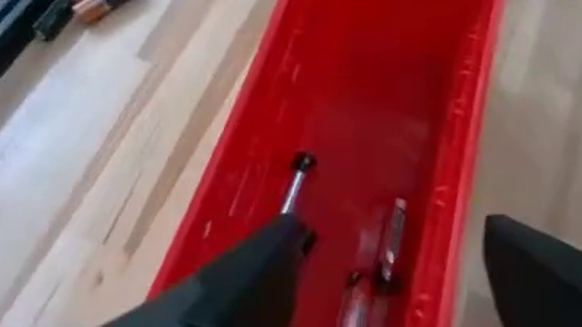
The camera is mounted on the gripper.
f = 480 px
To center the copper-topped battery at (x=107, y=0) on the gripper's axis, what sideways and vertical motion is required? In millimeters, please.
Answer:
Left by 179 millimeters; up by 46 millimeters
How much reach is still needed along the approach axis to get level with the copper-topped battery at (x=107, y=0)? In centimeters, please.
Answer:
About 23.8 centimeters
